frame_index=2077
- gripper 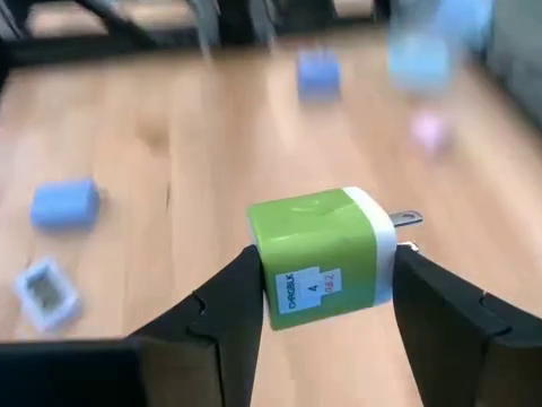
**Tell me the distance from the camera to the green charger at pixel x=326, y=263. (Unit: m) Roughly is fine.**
It's about 0.10m away.

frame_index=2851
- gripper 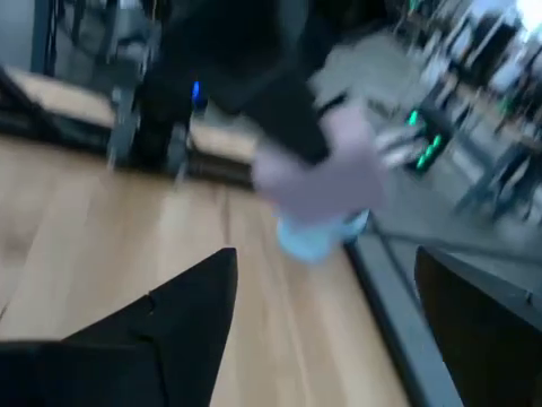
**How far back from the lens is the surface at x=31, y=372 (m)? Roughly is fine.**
Around 0.04m.

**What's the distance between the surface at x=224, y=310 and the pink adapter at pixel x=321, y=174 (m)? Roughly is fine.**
Best guess: 0.06m.

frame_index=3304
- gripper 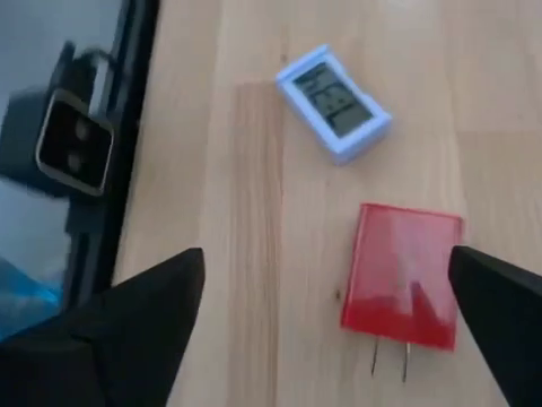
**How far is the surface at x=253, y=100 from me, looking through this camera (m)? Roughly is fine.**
0.23m or so.

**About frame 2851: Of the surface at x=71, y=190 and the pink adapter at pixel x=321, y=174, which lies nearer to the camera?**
The pink adapter at pixel x=321, y=174 is closer.

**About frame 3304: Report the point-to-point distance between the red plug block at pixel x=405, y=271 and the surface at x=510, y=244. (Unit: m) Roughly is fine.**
Best guess: 0.06m.

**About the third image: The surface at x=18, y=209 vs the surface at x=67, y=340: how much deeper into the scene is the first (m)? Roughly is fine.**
The surface at x=18, y=209 is farther by 0.18m.

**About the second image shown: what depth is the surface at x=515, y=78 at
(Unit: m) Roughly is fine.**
I'd estimate 3.39m.

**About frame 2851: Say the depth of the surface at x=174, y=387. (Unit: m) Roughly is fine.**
0.07m.

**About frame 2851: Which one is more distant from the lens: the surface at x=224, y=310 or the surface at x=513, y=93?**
The surface at x=513, y=93.

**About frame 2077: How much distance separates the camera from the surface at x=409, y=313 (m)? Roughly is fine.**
The camera is 0.09m from the surface at x=409, y=313.

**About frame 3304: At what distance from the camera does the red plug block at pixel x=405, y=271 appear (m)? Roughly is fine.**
0.15m.

